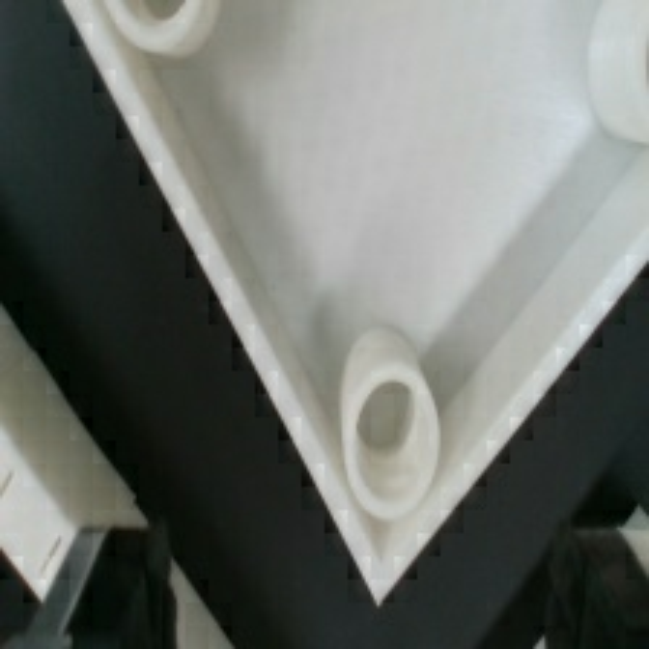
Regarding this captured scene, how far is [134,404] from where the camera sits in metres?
0.176

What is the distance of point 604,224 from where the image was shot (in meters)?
0.164

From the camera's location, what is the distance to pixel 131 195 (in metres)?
0.164

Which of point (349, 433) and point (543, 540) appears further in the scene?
point (543, 540)

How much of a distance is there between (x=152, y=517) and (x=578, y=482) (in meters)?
0.174

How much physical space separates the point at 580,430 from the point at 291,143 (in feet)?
0.437

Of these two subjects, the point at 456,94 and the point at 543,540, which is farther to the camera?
the point at 543,540

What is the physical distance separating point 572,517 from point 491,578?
0.120 ft

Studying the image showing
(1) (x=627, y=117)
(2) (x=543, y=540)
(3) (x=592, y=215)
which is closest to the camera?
(1) (x=627, y=117)

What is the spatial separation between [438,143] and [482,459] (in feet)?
0.211

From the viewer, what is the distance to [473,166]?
0.549 ft

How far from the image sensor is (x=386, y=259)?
0.562ft

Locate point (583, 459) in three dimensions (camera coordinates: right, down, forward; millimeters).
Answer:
(105, 32, 190)

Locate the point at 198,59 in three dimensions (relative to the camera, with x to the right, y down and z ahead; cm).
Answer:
(-4.5, -5.0, 15.7)

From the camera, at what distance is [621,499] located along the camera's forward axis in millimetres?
193

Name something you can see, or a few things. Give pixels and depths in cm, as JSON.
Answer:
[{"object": "round socket", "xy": [386, 421], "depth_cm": 18.3}]

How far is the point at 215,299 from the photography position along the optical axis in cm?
17.1

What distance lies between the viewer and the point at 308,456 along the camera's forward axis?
149mm
